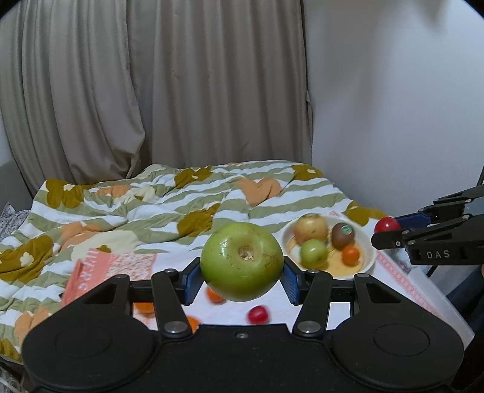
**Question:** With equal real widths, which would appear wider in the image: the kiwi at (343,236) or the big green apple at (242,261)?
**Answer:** the big green apple

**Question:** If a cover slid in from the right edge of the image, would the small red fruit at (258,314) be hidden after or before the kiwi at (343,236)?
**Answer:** after

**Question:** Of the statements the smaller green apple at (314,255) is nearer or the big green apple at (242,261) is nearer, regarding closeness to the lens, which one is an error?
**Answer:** the smaller green apple is nearer

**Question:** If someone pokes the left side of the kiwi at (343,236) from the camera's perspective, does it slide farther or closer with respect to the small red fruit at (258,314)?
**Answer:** farther

